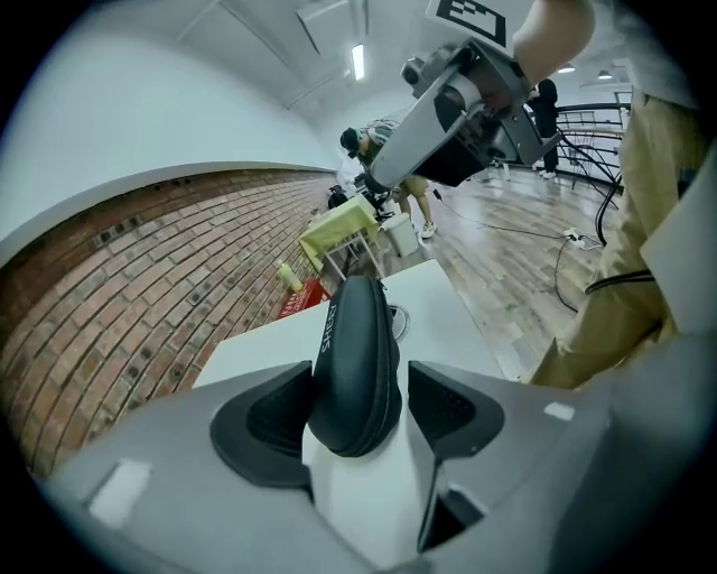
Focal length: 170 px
> Checking: how far is the spot at (x=391, y=283) from the spot at (x=393, y=386), in centimeters? Answer in JSON.
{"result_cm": 16}
> Taking depth into account, what's the distance between the case at (x=359, y=349) and the spot at (x=443, y=229), in centimeters? Answer in JSON.
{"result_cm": 207}
> Can you see whether the case at (x=359, y=349) or the spot at (x=229, y=248) is farther from the camera? Answer in JSON.
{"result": "spot at (x=229, y=248)"}
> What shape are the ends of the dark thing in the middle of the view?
Rounded
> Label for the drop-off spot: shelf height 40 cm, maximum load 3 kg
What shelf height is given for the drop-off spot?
40 cm
> Let me know the depth of the spot at (x=443, y=229). Use centimeters. Answer in JSON.
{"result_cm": 181}
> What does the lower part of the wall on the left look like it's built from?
Reddish-brown brick
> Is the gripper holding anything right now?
Yes, it has a dark, elongated zippered case between its fingers.
